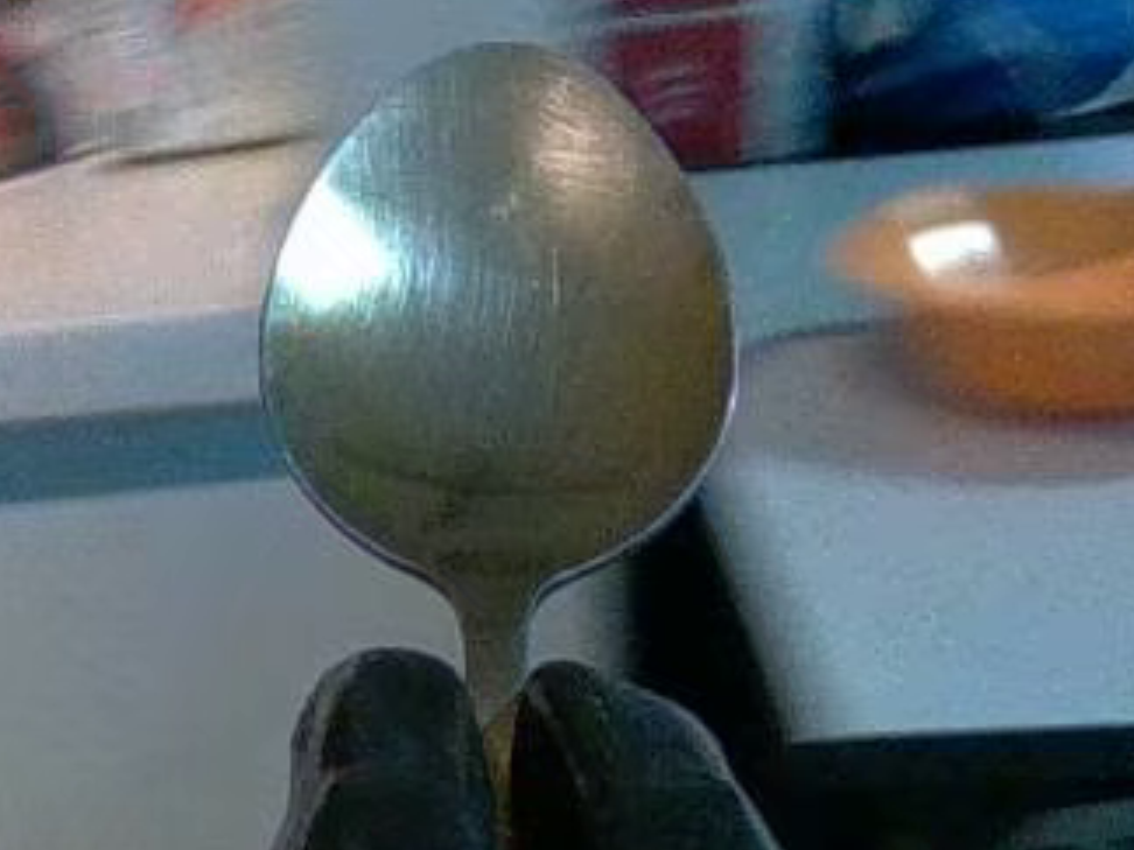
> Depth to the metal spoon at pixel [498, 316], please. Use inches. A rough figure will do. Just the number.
5
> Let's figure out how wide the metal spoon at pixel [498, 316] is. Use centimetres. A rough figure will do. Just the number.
4
